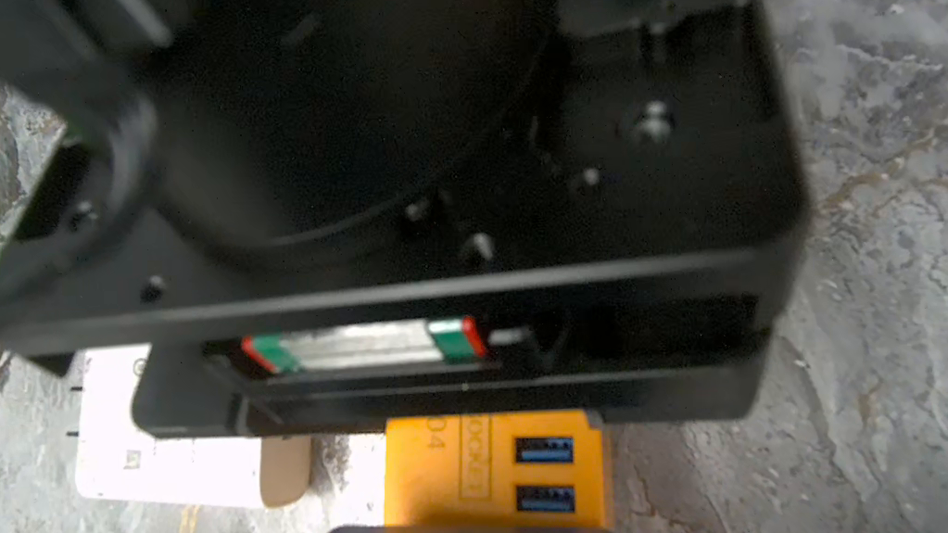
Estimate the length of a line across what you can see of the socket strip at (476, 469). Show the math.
True span: about 4.6 cm
Endpoints: (385, 469), (607, 469)
Span in pixels = 607 - 385 = 222 px
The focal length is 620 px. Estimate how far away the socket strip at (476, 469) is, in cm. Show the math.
Depth = focal length * true span / span in pixels = 620 * 4.6 / 222 = 12.8 cm
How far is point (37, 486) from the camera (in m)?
0.203
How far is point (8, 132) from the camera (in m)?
0.226
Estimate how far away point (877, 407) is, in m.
0.149
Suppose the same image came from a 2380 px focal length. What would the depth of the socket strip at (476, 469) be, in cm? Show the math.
Depth = focal length * true span / span in pixels = 2380 * 4.6 / 222 = 49.3 cm
